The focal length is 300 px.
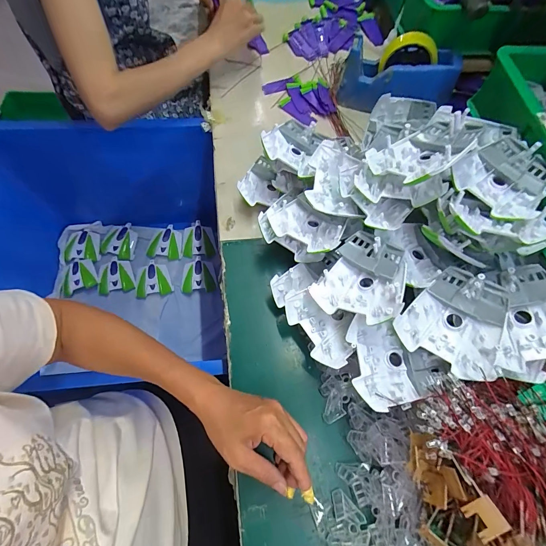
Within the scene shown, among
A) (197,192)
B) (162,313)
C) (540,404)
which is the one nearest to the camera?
(540,404)

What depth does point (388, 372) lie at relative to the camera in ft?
1.08

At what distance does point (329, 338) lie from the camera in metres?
0.36

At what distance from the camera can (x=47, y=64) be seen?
607 mm

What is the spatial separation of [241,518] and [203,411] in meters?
0.12

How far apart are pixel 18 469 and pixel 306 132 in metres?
0.49

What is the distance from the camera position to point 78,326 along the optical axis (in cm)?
34.3

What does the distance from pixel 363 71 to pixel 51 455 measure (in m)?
0.68

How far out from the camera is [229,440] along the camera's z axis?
297mm

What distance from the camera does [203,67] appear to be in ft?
1.76

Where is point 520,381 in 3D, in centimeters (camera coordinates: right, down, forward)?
(26.3, 11.5, 31.6)

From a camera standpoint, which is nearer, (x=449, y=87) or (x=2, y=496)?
(x=2, y=496)

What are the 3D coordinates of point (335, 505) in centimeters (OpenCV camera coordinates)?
(6.8, 25.2, 32.2)

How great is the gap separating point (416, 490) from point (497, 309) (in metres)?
0.20

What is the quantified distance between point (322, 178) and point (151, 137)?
0.36 m

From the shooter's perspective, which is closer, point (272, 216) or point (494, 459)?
point (494, 459)

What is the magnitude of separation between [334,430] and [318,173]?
1.055ft

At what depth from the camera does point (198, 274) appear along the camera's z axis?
807 millimetres

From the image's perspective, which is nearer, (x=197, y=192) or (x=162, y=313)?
(x=197, y=192)

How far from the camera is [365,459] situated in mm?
337

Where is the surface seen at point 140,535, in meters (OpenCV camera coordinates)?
(-0.156, 0.308, 0.349)

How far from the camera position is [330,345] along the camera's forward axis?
35.4cm

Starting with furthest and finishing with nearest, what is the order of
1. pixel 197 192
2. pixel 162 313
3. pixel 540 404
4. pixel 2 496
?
pixel 162 313 → pixel 197 192 → pixel 540 404 → pixel 2 496
